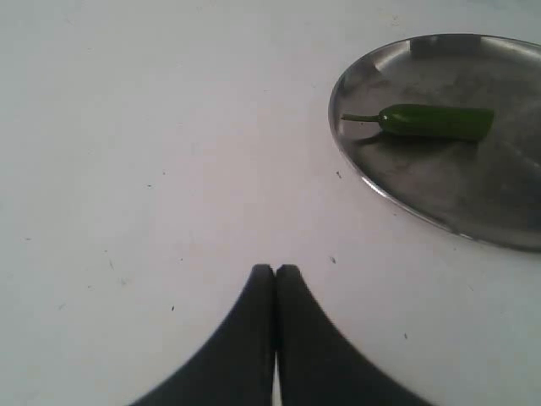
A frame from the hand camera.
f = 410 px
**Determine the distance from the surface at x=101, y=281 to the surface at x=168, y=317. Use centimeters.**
Roughly 5.0 cm.

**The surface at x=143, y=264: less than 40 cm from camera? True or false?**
True.

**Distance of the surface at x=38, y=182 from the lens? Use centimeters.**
Roughly 31.3 cm.

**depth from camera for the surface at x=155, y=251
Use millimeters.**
Roughly 263 mm.

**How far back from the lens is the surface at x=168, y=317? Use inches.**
Roughly 9.1 in.

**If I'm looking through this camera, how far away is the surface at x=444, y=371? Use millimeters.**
Roughly 205 mm.

